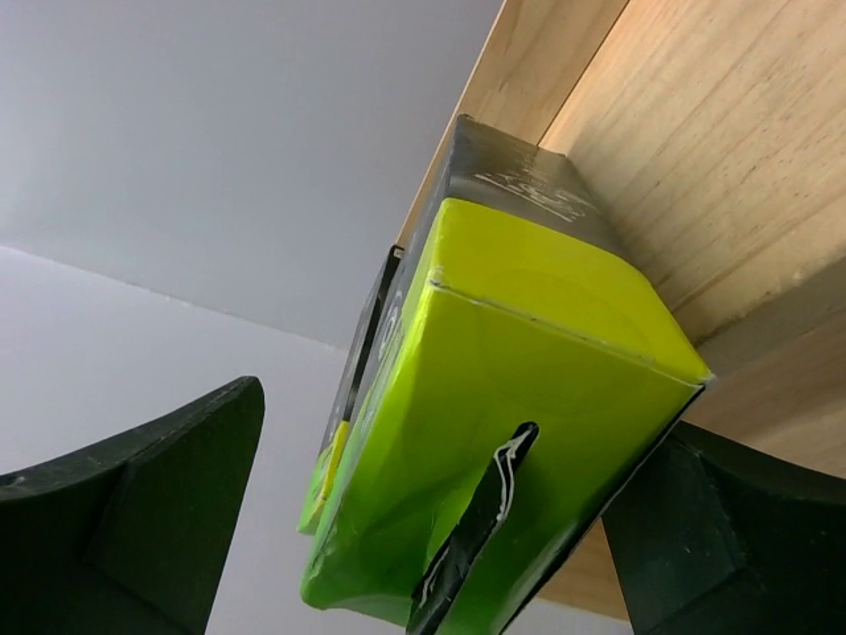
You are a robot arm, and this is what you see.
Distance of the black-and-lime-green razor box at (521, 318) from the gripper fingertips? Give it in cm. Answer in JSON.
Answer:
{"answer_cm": 7.4}
